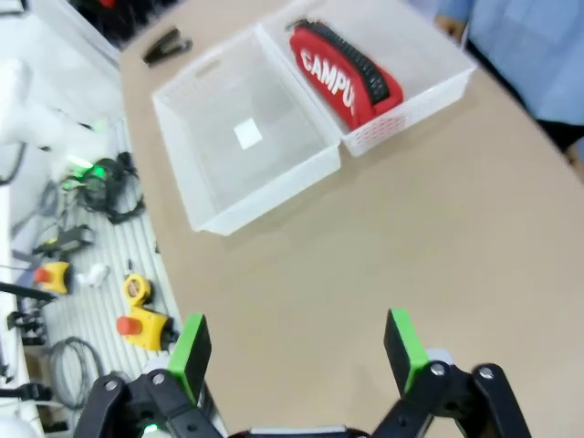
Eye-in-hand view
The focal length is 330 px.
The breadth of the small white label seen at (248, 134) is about 4 cm.
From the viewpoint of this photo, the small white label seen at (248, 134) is 51 cm away.
